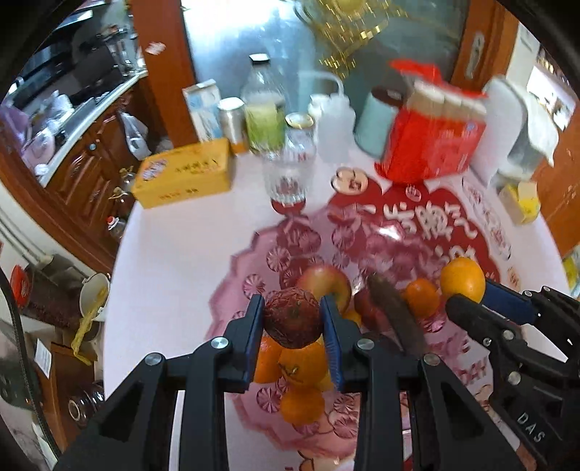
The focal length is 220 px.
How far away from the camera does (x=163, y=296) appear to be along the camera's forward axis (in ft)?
0.896

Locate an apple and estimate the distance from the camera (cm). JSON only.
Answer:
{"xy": [324, 281], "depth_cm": 21.7}

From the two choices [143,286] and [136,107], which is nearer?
[143,286]

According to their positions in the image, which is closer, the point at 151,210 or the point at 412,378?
the point at 412,378

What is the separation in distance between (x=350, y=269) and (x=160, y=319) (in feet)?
0.868

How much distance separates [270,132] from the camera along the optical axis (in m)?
0.348

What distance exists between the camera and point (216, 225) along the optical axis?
331mm

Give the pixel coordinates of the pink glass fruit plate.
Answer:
(290, 239)

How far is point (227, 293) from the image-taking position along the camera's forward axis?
21.5 centimetres

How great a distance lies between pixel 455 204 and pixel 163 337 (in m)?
0.560

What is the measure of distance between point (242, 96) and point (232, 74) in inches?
3.91

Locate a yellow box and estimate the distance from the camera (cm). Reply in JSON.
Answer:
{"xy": [185, 178], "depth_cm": 32.3}

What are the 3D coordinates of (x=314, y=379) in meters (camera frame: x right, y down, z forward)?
(0.020, 0.104, 0.150)

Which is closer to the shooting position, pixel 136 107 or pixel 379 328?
pixel 379 328

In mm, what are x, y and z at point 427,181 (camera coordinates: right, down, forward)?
(288, -134, 387)

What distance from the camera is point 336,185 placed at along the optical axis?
1.221 feet

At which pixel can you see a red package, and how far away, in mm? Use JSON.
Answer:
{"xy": [433, 138], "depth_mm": 284}

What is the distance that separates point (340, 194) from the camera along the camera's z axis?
36.1 centimetres

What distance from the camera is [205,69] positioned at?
31.7cm

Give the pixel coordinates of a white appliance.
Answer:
(522,130)

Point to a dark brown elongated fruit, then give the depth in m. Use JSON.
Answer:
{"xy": [395, 313], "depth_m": 0.215}

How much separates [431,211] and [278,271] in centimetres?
30.5

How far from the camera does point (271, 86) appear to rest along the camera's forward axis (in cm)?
29.8
